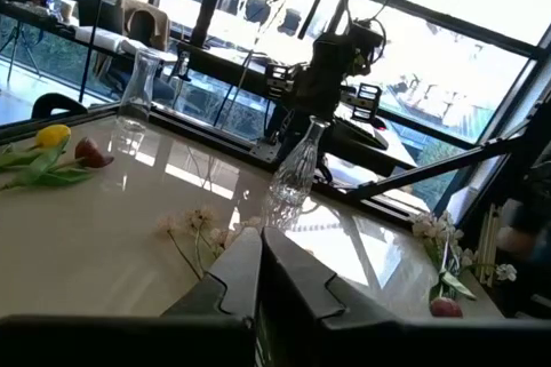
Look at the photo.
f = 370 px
Prompt: With sorted(objs, key=lambda o: -o.x), would the stem at pixel (7, 186) appear after or before a detection at the image's centre column?
a) after
b) before
Response: a) after

Prompt: After a 90-degree clockwise rotation of the image, is the stem at pixel (7, 186) positioned above or below the dark red tulip at pixel (96, 160)?
a) below
b) above
Response: b) above

Prompt: To place a caption next to the dark red tulip at pixel (96, 160) outside the gap between the dark red tulip at pixel (96, 160) and the gripper, should it sit to the left or right of the dark red tulip at pixel (96, 160)?
a) left
b) right
Response: a) left

